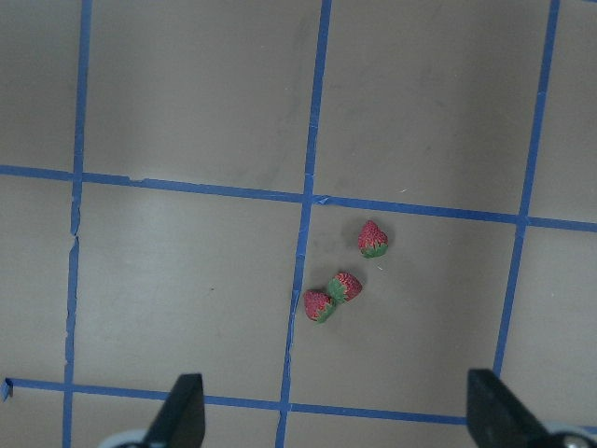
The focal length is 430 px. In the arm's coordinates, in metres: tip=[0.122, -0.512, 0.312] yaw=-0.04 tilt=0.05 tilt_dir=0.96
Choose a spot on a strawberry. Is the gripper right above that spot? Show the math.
Strawberry: pixel (371, 238)
Where the gripper would land: (306, 261)
Gap right in the image ≈ 0.068 m
Gap up in the image ≈ 0.026 m
Image right, in the arm's axes = (cos(yaw), sin(yaw)) = (cos(-0.04), sin(-0.04)) = (0.999, -0.040)
Image up, in the arm's axes = (-sin(yaw), cos(yaw)) = (0.040, 0.999)
Move = gap right × image right + gap up × image up = 0.068 × (0.999, -0.040) + 0.026 × (0.040, 0.999) = (0.069, 0.023) m
Target = tip + move = (0.122, -0.512) + (0.069, 0.023) = (0.191, -0.489) m
Distance to move = √(0.069² + 0.023²) = 0.073 m
Lined up (within 0.02 m)? 0.073 ≥ 0.02, so no
